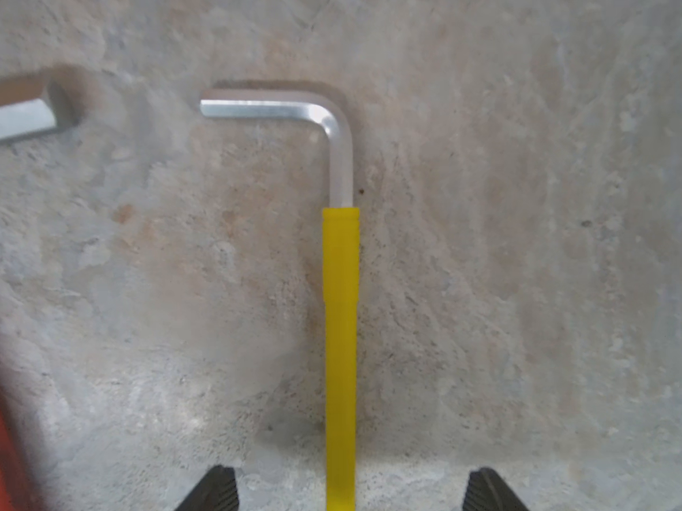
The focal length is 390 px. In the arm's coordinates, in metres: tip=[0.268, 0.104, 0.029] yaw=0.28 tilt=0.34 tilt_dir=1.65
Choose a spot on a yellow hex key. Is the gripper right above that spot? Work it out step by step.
Yellow hex key: pixel (279, 104)
Where the gripper would land: (350, 445)
Gap right in the picture ≈ -0.018 m
Gap up in the picture ≈ 0.085 m
Picture right, in the arm's axes = (cos(yaw), sin(yaw)) = (cos(0.28), sin(0.28)) = (0.961, 0.276)
Picture up, in the arm's axes = (-sin(yaw), cos(yaw)) = (-0.276, 0.961)
Move = gap right × picture right + gap up × picture up = -0.018 × (0.961, 0.276) + 0.085 × (-0.276, 0.961) = (-0.041, 0.077) m
Goal = tip + move = (0.268, 0.104) + (-0.041, 0.077) = (0.227, 0.181) m
Distance to move = √((-0.041)² + 0.077²) = 0.087 m
Lined up (within 0.02 m)? 0.087 ≥ 0.02, so no
